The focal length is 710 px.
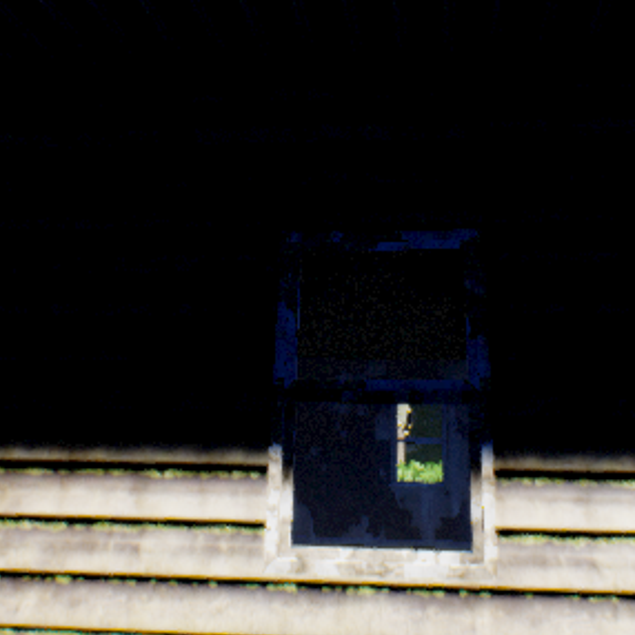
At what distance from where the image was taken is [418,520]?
12.9 m

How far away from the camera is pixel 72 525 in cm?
357

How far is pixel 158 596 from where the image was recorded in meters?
3.45

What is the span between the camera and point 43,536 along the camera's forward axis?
358cm

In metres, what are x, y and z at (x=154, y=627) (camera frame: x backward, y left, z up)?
(-3.43, 0.71, -1.34)

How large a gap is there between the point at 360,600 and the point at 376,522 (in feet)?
32.9

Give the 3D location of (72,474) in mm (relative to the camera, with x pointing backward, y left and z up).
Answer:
(-3617, 1158, -716)

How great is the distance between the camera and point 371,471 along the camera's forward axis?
1320 cm

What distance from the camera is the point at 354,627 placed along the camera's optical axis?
10.8 feet

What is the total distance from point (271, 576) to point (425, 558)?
27.2 inches

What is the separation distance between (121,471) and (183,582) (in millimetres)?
584

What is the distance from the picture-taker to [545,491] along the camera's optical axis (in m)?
3.26

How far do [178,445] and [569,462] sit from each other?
1.82 m

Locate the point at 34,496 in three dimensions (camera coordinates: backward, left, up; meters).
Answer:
(-3.63, 1.33, -0.82)

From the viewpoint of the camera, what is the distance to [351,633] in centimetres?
329

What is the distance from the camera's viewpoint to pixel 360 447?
1330 centimetres

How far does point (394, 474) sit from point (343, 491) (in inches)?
38.0
